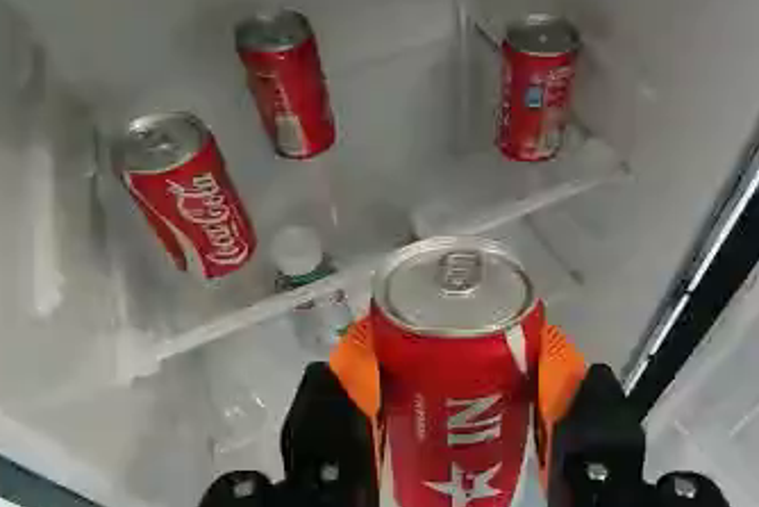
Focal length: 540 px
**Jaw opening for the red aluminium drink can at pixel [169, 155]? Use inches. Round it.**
2

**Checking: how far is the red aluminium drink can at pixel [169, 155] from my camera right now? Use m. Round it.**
0.31

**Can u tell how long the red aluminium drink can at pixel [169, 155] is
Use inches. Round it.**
4

